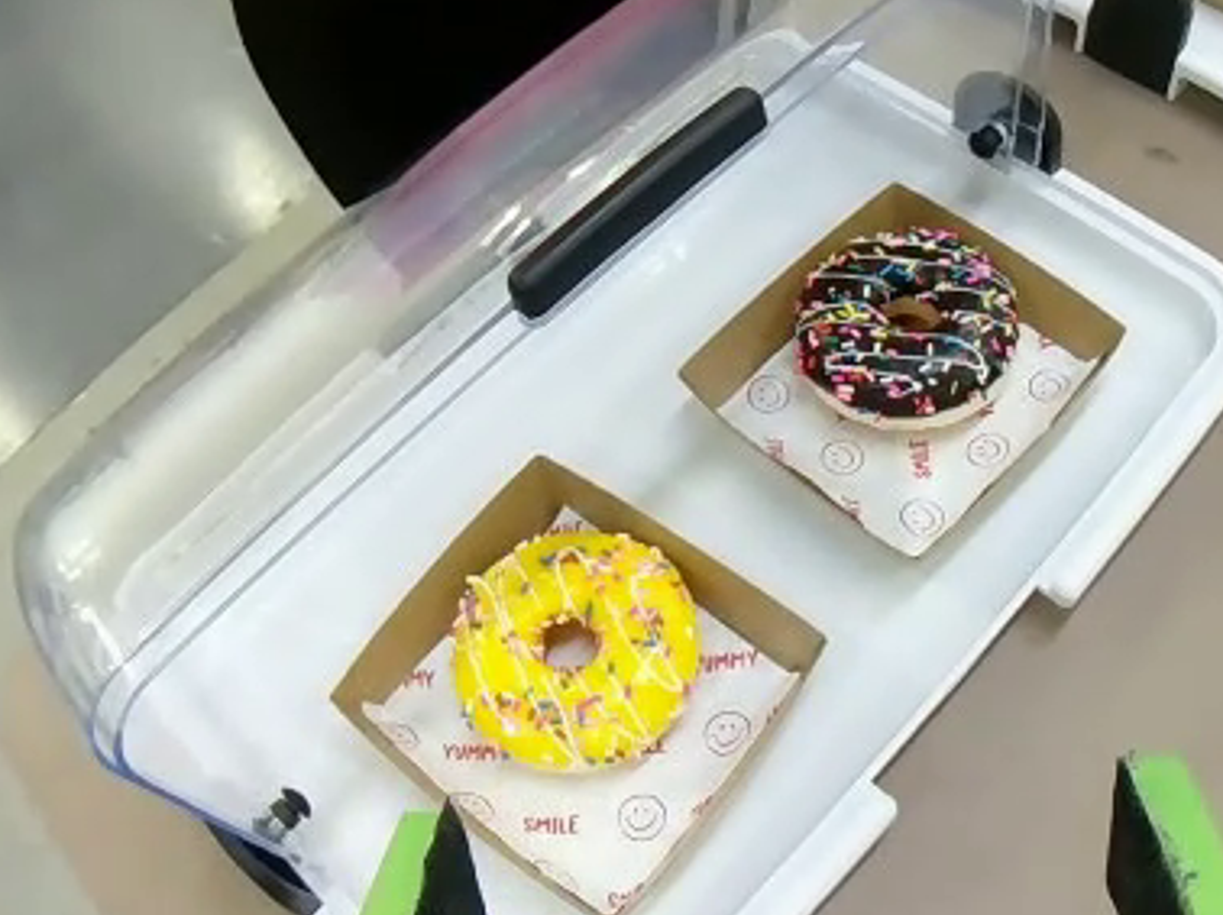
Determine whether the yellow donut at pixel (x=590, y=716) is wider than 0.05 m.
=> Yes.
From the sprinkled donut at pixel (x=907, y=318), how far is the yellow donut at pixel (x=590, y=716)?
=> 0.206 m.
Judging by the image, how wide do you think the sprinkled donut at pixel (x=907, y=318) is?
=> 0.090 m.
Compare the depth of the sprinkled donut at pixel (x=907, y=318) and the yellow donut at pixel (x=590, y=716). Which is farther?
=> The sprinkled donut.
